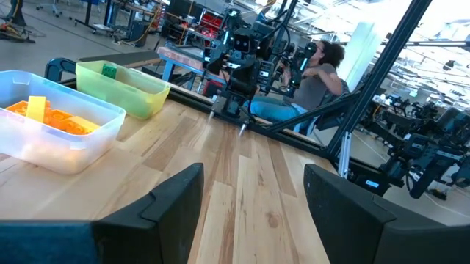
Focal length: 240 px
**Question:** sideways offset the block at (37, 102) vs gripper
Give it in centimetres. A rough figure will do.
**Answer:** The left-right offset of the block at (37, 102) with respect to the end effector is 30 centimetres left.

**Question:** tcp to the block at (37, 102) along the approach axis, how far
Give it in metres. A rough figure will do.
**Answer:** Along the tool axis, the block at (37, 102) sits beyond the tool tip by 0.24 metres.

